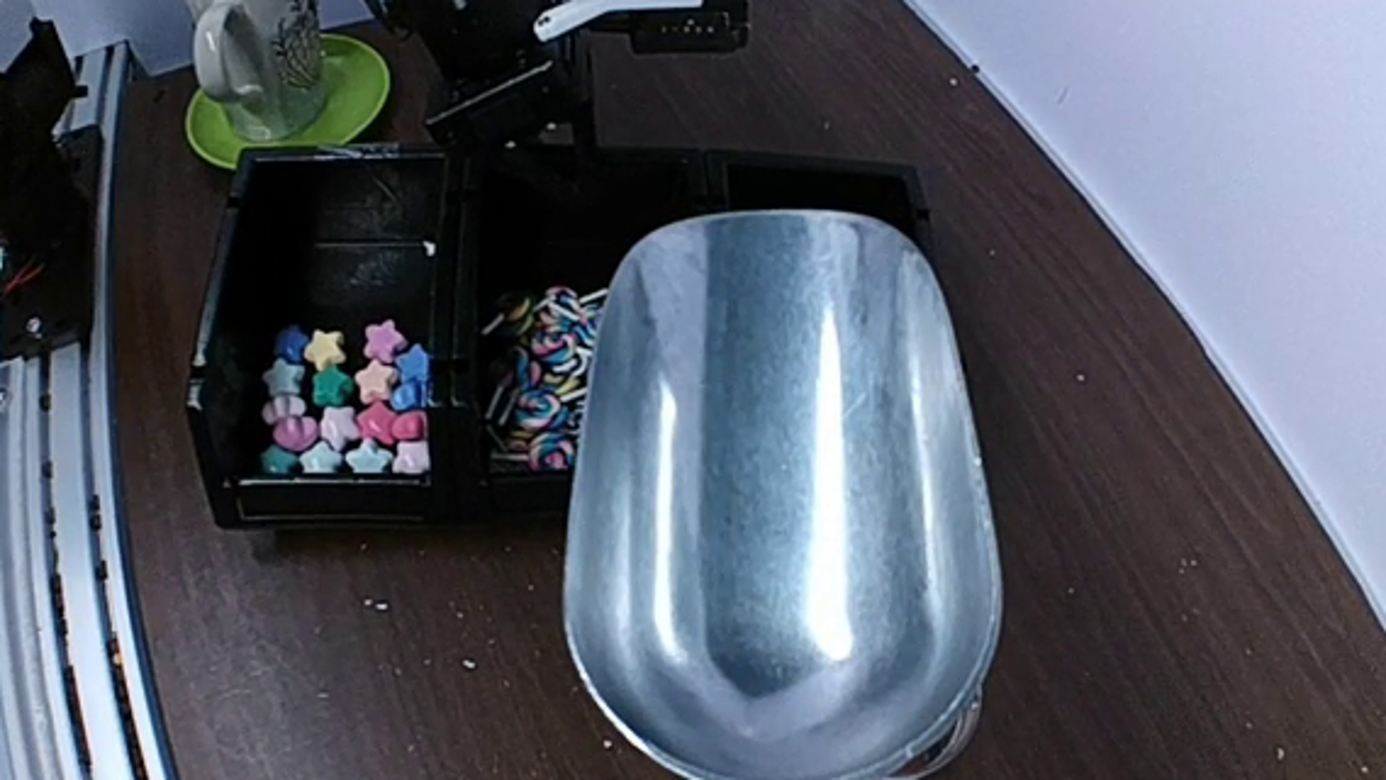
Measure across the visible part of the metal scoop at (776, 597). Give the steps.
True size ≈ 5.6 cm
Opposite edges: (566, 597), (999, 597)
Size in the image = 999 - 566 = 433 px
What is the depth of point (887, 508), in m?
0.12
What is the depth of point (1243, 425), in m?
0.55
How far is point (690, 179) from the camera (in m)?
0.40
